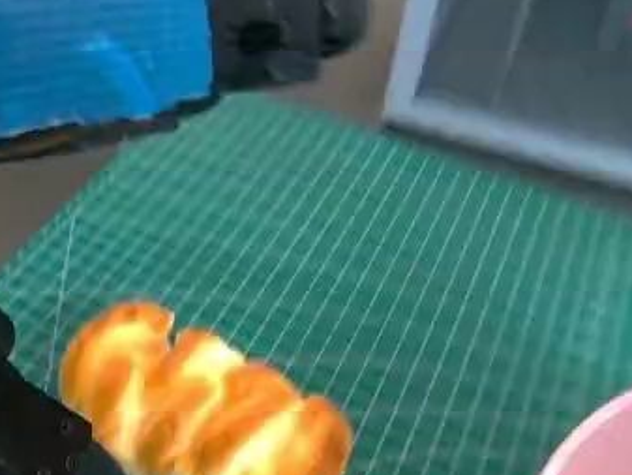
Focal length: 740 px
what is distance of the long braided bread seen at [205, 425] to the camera 25.9 centimetres.
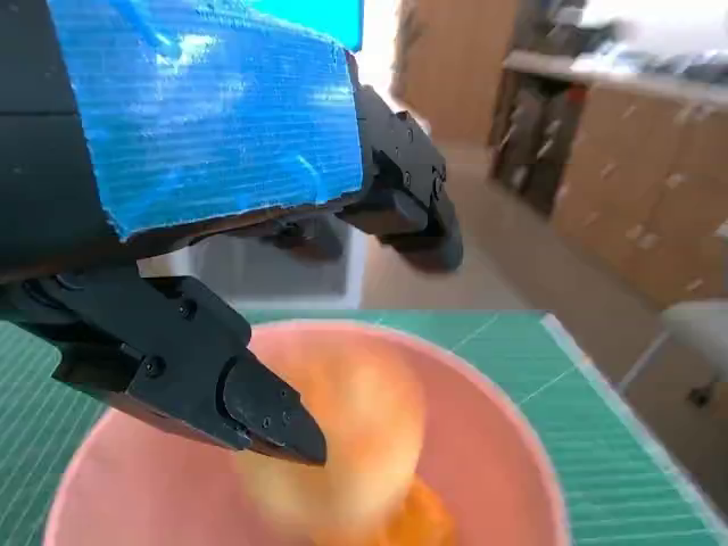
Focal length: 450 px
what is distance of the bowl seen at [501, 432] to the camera 21.9 centimetres.
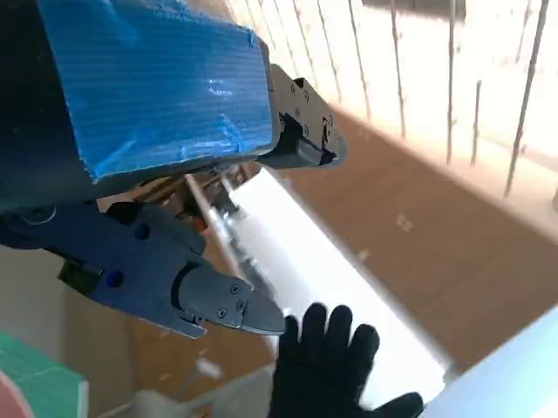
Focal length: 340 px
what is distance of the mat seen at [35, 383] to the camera 43.7 centimetres.
